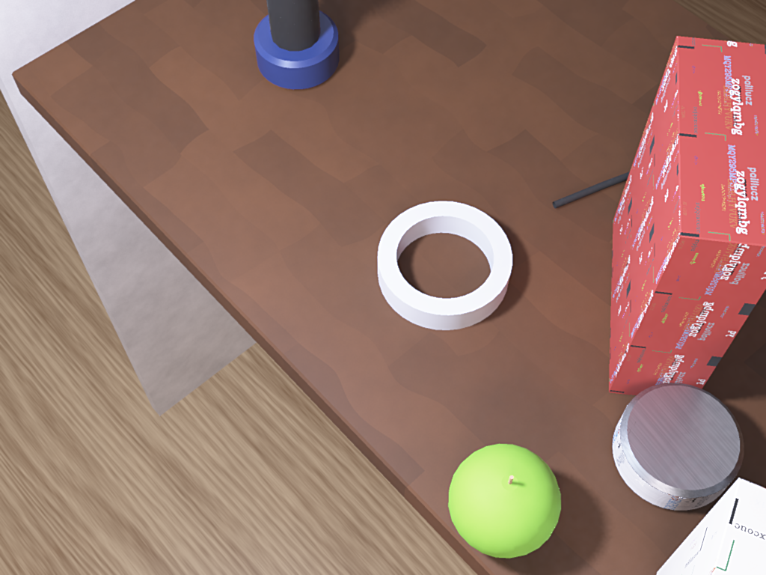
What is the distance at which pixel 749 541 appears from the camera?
51.2cm

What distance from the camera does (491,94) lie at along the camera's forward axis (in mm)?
903

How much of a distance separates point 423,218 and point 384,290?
2.62 inches

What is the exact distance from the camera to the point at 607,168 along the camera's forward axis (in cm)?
86.1

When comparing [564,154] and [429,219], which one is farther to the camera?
[564,154]

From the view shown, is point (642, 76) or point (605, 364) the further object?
point (642, 76)

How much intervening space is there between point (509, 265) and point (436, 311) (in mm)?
70

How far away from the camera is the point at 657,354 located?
2.281 feet

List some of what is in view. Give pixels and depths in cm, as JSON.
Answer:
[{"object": "box", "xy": [691, 219], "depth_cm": 58.0}, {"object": "can", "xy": [678, 446], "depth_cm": 69.7}]

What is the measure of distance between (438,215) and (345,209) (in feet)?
0.270

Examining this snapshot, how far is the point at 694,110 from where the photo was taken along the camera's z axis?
24.45 inches

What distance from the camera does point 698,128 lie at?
2.014ft

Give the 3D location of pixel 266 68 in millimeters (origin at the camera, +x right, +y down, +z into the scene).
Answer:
(-102, -192, 892)

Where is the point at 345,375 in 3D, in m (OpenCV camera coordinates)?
(-0.028, 0.066, 0.763)

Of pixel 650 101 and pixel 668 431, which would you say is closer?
pixel 668 431

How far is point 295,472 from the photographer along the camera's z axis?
4.973ft

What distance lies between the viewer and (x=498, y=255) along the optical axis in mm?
788

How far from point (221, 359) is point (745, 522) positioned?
1.147m
